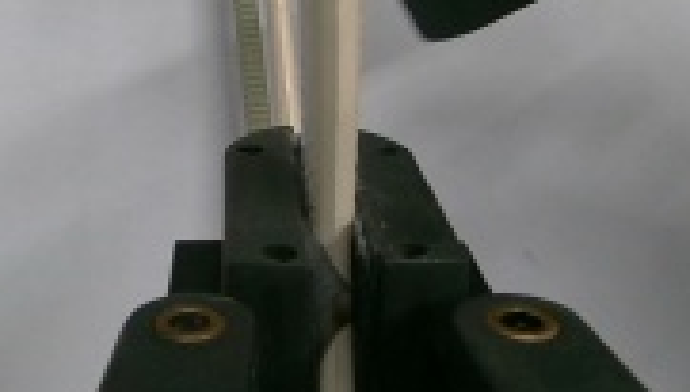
Range to the spot at pixel (581, 359)?
A: 1.3 in
B: 2.9 in
Answer:
B
So how far is the spot at pixel (207, 203) from the spot at pixel (310, 355)?
A: 4.4 in
B: 9.0 in
Answer:
A
So is the spot at pixel (554, 215) further from the camera than 23 in, would you say?
A: Yes
B: No
Answer:
B
Say the depth of the spot at pixel (310, 355).
A: 2.0 in
B: 3.3 in
Answer:
B
In terms of distance to the camera, which is greater: the spot at pixel (333, 108) or the spot at pixel (43, 287)?
A: the spot at pixel (333, 108)
B: the spot at pixel (43, 287)
Answer:
B
